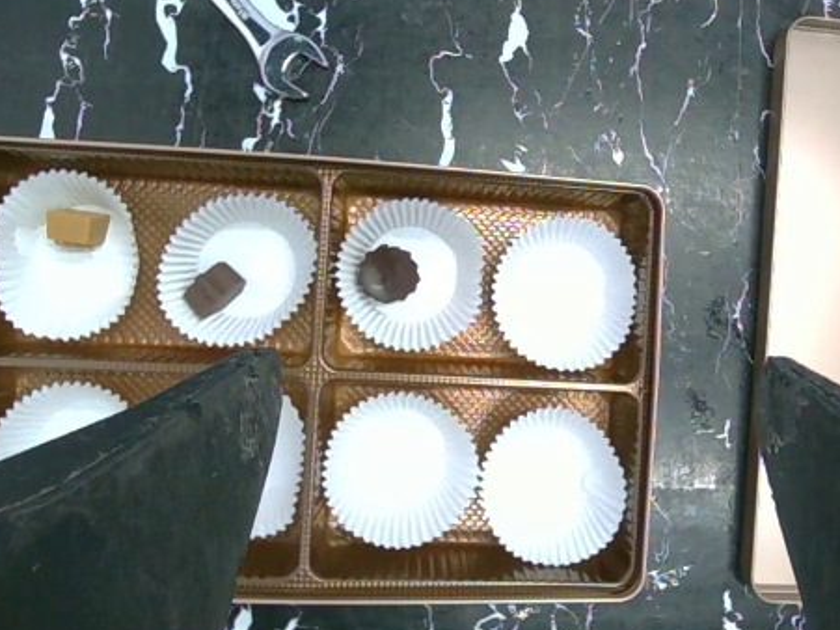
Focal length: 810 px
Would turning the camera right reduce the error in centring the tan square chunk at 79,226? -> no
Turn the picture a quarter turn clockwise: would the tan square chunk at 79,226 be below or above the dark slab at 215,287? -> above
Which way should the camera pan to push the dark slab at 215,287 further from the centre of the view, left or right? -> right
